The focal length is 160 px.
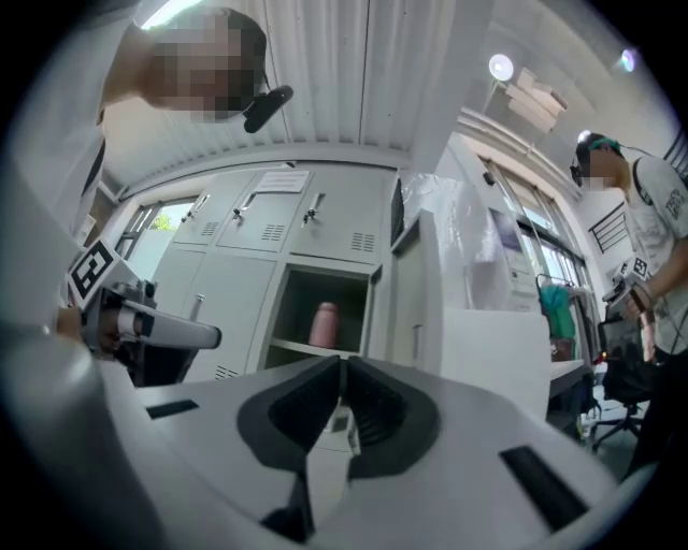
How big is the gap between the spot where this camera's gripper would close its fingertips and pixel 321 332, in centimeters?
36.6

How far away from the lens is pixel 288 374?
0.257 feet

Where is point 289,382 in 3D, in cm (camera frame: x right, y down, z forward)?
(-2.8, 5.3, 6.9)

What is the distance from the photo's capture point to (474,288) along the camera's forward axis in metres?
0.435

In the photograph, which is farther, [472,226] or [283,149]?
[283,149]

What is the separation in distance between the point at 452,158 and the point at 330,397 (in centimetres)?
250.0

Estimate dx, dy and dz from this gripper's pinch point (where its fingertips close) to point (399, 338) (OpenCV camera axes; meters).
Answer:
(0.085, 0.040, 0.117)

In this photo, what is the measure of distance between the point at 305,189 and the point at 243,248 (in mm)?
318

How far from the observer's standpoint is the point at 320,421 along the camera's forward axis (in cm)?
7.9

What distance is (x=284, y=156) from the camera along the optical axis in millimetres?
1326

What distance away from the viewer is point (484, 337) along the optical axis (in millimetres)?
305

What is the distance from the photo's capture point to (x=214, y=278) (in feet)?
1.387

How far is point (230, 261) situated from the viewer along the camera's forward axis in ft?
1.463

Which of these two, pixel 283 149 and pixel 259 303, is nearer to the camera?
pixel 259 303

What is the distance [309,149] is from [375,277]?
1551mm

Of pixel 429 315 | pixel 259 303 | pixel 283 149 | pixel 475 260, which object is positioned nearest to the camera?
pixel 429 315

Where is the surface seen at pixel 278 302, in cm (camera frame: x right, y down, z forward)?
(-18.1, 7.2, 41.6)

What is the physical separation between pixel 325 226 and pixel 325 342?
34.9 centimetres

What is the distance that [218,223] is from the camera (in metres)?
0.510

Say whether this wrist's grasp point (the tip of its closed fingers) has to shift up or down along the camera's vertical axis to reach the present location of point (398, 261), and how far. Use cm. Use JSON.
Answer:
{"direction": "up", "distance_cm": 7.9}

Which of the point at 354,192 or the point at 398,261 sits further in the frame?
the point at 354,192

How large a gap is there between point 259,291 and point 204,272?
0.763ft

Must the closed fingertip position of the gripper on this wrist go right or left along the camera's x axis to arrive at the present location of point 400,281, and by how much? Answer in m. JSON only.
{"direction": "right", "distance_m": 0.098}

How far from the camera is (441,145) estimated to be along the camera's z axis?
3.242 feet

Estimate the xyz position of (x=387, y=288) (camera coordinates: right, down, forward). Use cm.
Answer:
(7.6, 2.3, 29.2)

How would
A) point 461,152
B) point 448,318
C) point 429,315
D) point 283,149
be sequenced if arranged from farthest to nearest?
1. point 461,152
2. point 283,149
3. point 448,318
4. point 429,315

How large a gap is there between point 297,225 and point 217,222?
0.341 metres
